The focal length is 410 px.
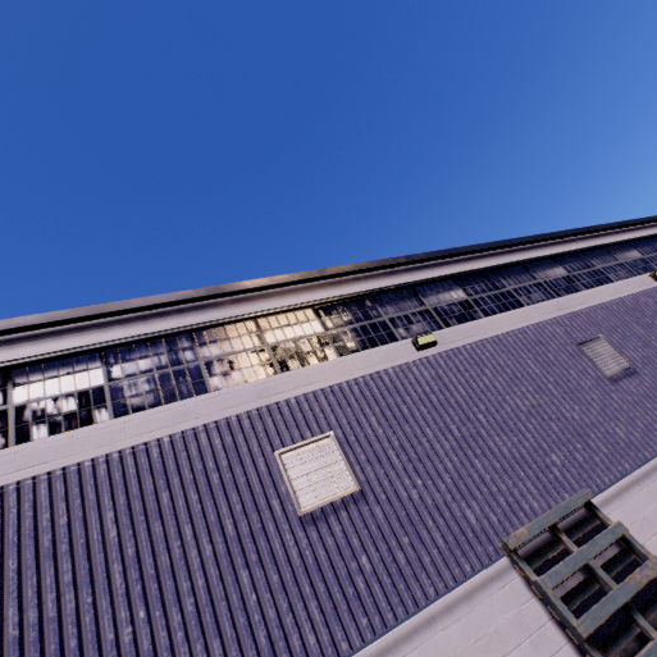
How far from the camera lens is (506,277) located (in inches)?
422

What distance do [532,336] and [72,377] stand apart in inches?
357

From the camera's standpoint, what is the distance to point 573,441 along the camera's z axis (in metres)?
7.47

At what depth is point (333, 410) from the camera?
6.95m

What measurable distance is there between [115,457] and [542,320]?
9.13 meters

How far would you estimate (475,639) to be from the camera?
5.16 m

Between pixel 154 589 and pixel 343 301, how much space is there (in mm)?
5918

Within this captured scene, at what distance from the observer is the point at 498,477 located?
22.0 feet

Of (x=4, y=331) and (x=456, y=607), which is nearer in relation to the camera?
(x=456, y=607)

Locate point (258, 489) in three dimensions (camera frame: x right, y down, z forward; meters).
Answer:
(-0.99, 2.30, 5.88)

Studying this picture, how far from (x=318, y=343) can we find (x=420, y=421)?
243 cm

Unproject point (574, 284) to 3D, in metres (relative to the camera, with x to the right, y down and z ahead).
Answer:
(6.87, -1.21, 11.13)

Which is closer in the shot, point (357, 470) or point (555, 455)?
point (357, 470)

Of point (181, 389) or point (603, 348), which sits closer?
point (181, 389)

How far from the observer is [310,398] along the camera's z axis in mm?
7009

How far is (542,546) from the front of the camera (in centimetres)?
598

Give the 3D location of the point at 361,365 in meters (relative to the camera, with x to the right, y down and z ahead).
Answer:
(0.64, 0.70, 7.68)

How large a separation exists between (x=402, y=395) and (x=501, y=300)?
4387mm

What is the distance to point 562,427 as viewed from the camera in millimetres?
7642

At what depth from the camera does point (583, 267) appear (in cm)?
1184

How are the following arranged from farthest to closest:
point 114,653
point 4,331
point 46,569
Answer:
point 4,331 → point 46,569 → point 114,653

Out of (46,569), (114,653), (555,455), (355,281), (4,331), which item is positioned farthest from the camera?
(355,281)

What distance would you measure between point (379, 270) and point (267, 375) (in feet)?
12.9
